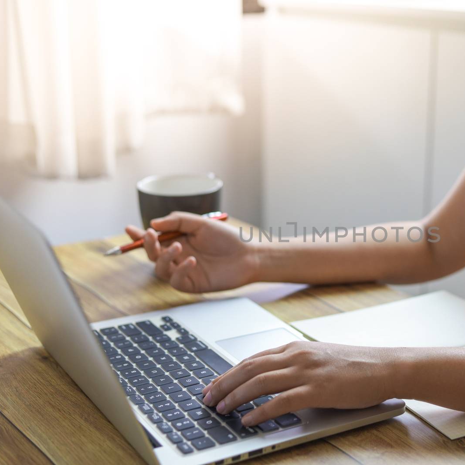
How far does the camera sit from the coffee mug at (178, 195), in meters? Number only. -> 1.262
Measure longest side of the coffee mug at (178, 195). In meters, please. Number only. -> 0.095
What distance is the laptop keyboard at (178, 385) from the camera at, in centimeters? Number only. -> 93.3
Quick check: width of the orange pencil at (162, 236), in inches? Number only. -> 0.3
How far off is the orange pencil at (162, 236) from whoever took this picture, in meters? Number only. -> 1.183
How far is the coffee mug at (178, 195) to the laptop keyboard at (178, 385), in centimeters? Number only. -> 37.3
